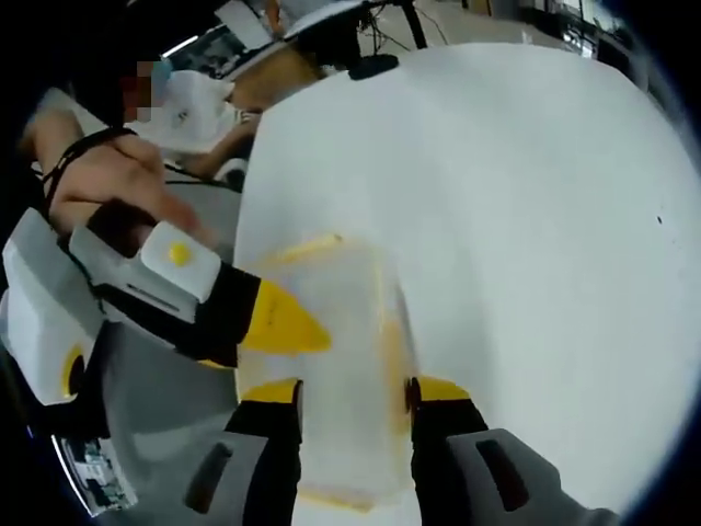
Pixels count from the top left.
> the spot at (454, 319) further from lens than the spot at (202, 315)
yep
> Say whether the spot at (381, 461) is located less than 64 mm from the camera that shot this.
nope
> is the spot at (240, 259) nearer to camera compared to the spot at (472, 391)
nope
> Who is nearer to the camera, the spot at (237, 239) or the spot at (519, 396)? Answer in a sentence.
Comparing the spot at (237, 239) and the spot at (519, 396), the smaller distance from the camera belongs to the spot at (519, 396).
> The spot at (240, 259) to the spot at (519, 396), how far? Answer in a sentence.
The distance of the spot at (240, 259) from the spot at (519, 396) is about 346 mm.
